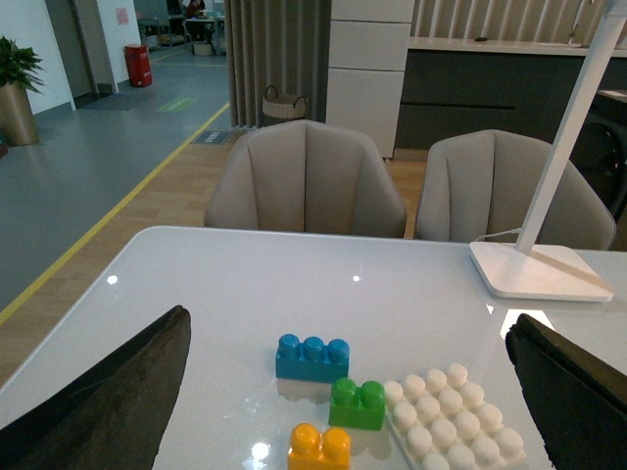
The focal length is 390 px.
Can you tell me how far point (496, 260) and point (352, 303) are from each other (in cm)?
31.1

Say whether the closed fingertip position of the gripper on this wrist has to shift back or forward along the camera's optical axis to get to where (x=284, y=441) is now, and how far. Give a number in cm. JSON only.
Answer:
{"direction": "forward", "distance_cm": 34.3}

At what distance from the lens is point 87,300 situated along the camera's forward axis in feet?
2.135

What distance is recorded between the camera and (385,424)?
0.465 meters

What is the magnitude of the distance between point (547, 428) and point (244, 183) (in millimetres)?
893

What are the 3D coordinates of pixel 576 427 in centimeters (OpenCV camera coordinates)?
(5.3, 3.8, 7.8)

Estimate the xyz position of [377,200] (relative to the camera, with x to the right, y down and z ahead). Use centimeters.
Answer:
(15.2, -9.3, 91.9)

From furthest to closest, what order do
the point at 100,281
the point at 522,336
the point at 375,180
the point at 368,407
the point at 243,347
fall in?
the point at 375,180, the point at 100,281, the point at 243,347, the point at 368,407, the point at 522,336

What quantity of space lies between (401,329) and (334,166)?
461 millimetres

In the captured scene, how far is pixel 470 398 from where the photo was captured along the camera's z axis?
46.9cm

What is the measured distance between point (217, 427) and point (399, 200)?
2.107 ft

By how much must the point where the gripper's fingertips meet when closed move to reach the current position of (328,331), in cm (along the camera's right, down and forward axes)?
(1.6, 12.0, 50.2)

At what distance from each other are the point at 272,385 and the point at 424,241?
48.9cm

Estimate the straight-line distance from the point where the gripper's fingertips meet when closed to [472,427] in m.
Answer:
0.419

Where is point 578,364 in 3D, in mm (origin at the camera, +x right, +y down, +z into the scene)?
(54, 25, 78)

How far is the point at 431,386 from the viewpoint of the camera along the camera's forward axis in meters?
0.487

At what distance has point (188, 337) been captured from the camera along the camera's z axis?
100 millimetres

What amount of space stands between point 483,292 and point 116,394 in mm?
730

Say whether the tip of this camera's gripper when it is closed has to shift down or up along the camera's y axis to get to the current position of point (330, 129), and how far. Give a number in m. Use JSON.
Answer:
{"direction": "up", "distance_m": 0.287}

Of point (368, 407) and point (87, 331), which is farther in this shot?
point (87, 331)

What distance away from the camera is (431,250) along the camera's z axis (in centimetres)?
82.2

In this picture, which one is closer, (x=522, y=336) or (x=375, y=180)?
(x=522, y=336)

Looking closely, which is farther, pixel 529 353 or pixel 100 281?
pixel 100 281

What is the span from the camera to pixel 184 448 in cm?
43.4

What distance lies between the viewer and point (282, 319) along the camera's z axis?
62.3 cm

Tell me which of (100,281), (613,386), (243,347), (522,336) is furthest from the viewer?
(100,281)

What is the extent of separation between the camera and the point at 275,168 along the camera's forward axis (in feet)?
3.104
